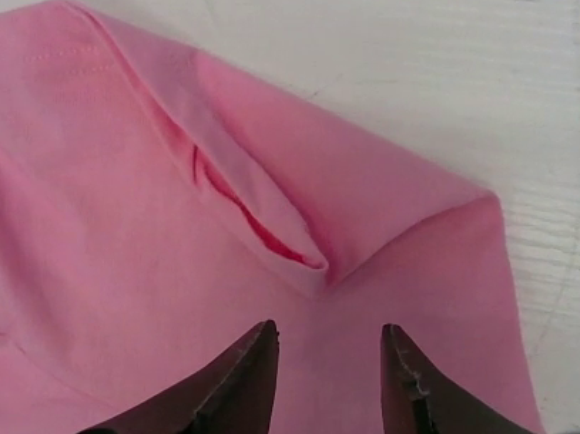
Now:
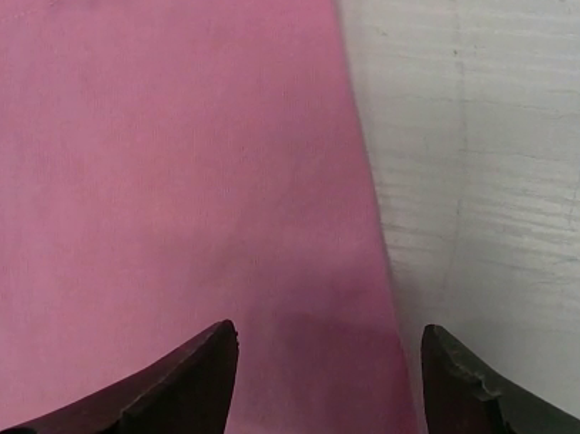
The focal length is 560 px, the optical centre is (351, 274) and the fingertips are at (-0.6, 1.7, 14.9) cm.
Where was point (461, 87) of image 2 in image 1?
out of view
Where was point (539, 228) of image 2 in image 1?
out of view
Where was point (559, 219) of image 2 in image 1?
out of view
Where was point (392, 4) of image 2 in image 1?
[524, 46]
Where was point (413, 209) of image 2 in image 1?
[537, 225]
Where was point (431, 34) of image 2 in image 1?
[557, 73]
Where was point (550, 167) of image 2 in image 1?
out of view
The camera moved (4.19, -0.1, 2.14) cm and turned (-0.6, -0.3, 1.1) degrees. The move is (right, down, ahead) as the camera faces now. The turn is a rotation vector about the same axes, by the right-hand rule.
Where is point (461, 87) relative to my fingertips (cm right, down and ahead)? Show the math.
In image 1: out of view, so can't triangulate
Estimated depth ~ 14.9 cm
Right of the camera = (x - centre x) * depth / focal length = (461 - 351) * 14.9 / 560 = 2.9 cm
Down from the camera = (y - centre y) * depth / focal length = (87 - 274) * 14.9 / 560 = -5.0 cm
From the fingertips = (right, down, depth) - fingertips = (2.9, -5.0, 14.9) - (-0.6, 1.7, 14.9) = (3.5, -6.7, 0.0) cm
Would closing now pinch that exact spot? no
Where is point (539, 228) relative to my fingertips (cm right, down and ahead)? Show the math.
In image 1: out of view, so can't triangulate
Estimated depth ~ 14.9 cm
Right of the camera = (x - centre x) * depth / focal length = (539 - 351) * 14.9 / 560 = 5.0 cm
Down from the camera = (y - centre y) * depth / focal length = (228 - 274) * 14.9 / 560 = -1.2 cm
From the fingertips = (right, down, depth) - fingertips = (5.0, -1.2, 14.9) - (-0.6, 1.7, 14.9) = (5.6, -2.9, 0.0) cm
Would closing now pinch that exact spot? no
